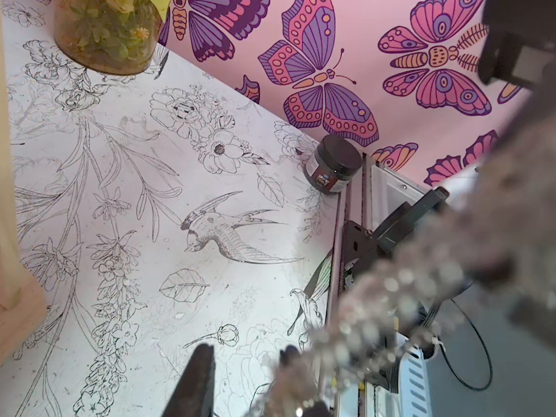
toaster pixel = Not visible.
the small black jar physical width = 8.9cm.
